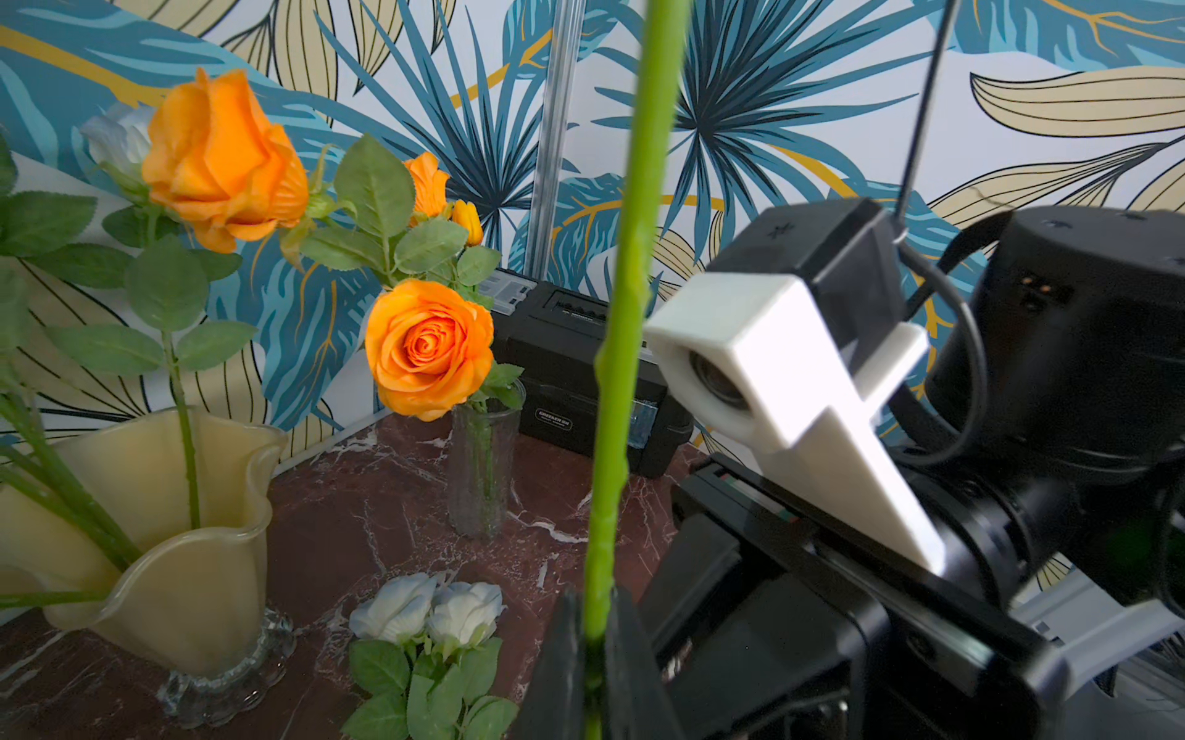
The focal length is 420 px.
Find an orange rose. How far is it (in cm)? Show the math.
Pixel: (427, 349)
Endpoints: (408, 415), (447, 286)
Size in the image = √((447 − 408)² + (415 − 286)²) = 135 px
Actual size ≈ 7.0 cm
Depth = focal length × actual size / size in the image = 420 × 7.0 / 135 = 21.8 cm
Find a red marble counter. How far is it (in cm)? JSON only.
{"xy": [358, 513], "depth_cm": 52.0}
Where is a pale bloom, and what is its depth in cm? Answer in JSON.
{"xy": [118, 139], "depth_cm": 28.1}
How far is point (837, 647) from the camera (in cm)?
8.9
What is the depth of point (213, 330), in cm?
31.2
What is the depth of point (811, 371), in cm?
7.7
